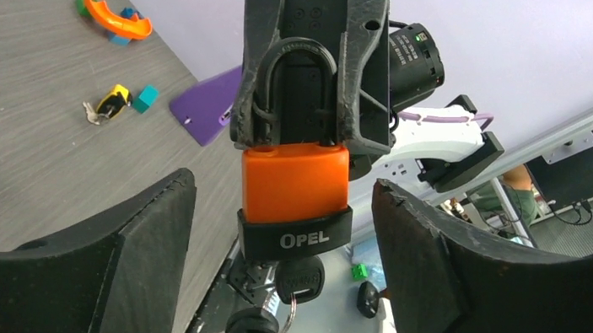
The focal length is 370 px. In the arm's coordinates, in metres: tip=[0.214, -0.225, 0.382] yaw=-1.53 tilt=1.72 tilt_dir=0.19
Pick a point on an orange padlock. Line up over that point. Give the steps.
Orange padlock: pixel (293, 179)
Where the gripper would land: (284, 182)
Error right in the image ~ -0.006 m (measured parallel to the ground, though from here the point appears right of the landing spot)
Error up in the image ~ -0.010 m
Image right, in the arm's axes = (cos(yaw), sin(yaw)) = (cos(-1.53), sin(-1.53)) = (0.041, -0.999)
Image up, in the arm's axes = (-sin(yaw), cos(yaw)) = (0.999, 0.041)
Move = error right * image right + error up * image up = -0.006 * (0.041, -0.999) + (-0.010) * (0.999, 0.041) = (-0.010, 0.006) m
Goal = tip + move = (0.214, -0.225) + (-0.010, 0.006) = (0.204, -0.219) m
Distance to move = sqrt((-0.010)**2 + 0.006**2) = 0.012 m
Lined up before moving (within 0.02 m)? 0.012 < 0.02, so yes
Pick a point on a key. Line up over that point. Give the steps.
Key: pixel (299, 278)
Where the gripper would land: (284, 182)
Error right in the image ~ 0.030 m
Error up in the image ~ -0.022 m
Image right, in the arm's axes = (cos(yaw), sin(yaw)) = (cos(-1.53), sin(-1.53)) = (0.041, -0.999)
Image up, in the arm's axes = (-sin(yaw), cos(yaw)) = (0.999, 0.041)
Move = error right * image right + error up * image up = 0.030 * (0.041, -0.999) + (-0.022) * (0.999, 0.041) = (-0.021, -0.031) m
Goal = tip + move = (0.214, -0.225) + (-0.021, -0.031) = (0.193, -0.256) m
Distance to move = sqrt((-0.021)**2 + (-0.031)**2) = 0.037 m
Lined up before moving (within 0.02 m)? 0.037 >= 0.02, so no
